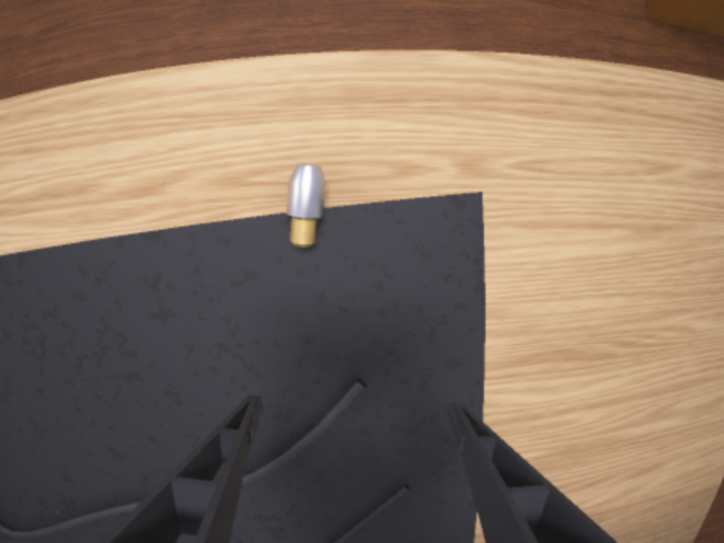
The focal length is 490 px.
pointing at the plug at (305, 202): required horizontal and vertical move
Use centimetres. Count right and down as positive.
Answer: [-1.9, -4.6]
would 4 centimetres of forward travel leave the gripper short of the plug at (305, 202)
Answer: yep
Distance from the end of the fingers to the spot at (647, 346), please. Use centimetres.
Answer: 22.0
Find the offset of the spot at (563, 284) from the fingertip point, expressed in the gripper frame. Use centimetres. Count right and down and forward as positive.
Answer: [+11.4, -0.2, +11.1]
